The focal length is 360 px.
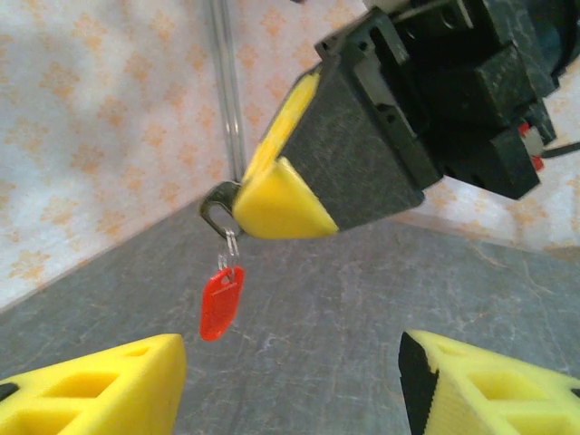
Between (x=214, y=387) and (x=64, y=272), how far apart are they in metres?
0.37

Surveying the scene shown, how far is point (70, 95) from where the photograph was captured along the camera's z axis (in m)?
0.55

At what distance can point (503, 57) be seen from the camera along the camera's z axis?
0.302 ft

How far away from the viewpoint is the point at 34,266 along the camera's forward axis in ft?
1.84

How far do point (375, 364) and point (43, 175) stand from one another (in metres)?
0.55

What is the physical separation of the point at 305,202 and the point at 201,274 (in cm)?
47.5

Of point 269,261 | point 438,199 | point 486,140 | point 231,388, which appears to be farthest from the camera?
point 438,199

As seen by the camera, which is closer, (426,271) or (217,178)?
(426,271)

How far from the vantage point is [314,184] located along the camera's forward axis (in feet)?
0.40

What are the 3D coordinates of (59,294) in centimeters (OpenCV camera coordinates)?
(-34.8, 11.6, 54.3)

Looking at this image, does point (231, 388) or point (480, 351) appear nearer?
point (480, 351)

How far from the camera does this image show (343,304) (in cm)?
49.1

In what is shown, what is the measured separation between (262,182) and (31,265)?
588 mm

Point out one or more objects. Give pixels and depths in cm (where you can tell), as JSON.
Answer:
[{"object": "small silver metal key", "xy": [217, 207], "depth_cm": 14.3}, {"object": "thin wire keyring", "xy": [231, 246]}]

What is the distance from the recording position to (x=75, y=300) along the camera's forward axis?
0.53m

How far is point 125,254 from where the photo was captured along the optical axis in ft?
2.07

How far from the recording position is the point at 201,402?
0.38 m

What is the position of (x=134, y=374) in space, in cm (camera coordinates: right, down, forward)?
(-3.0, 3.1, 7.0)
